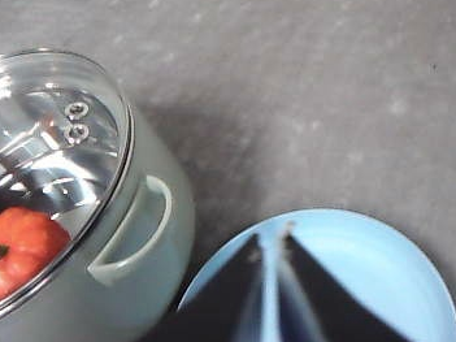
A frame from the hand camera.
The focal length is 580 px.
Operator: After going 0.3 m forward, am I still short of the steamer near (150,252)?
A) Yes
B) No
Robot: B
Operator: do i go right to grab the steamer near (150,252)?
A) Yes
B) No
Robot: B
